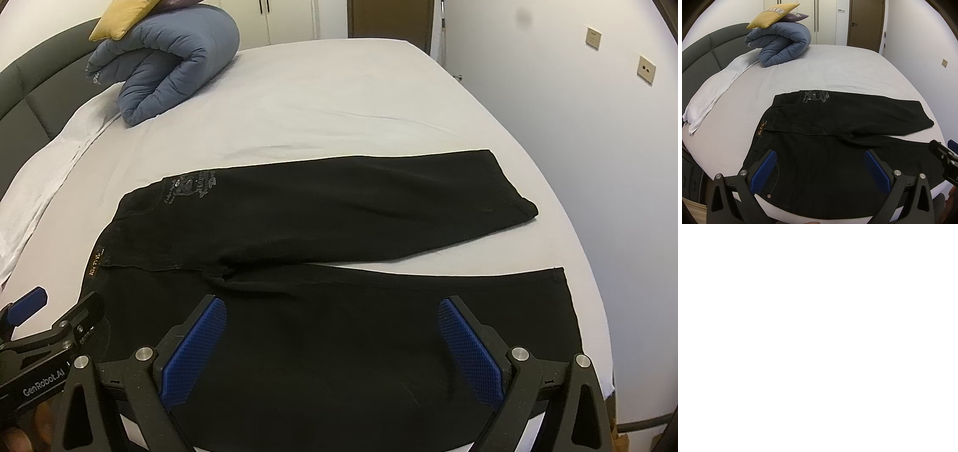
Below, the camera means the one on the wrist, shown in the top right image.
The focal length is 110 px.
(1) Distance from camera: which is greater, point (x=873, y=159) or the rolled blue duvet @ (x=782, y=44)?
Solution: The rolled blue duvet @ (x=782, y=44) is more distant.
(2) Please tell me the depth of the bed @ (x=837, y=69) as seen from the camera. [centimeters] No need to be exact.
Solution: I'd estimate 62 cm.
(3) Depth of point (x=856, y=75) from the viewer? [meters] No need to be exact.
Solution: Roughly 0.57 m.
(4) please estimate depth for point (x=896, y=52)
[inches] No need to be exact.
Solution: I'd say 55 in.
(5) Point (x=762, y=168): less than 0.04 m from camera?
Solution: Nope.
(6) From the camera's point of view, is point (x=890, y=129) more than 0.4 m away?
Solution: Nope.
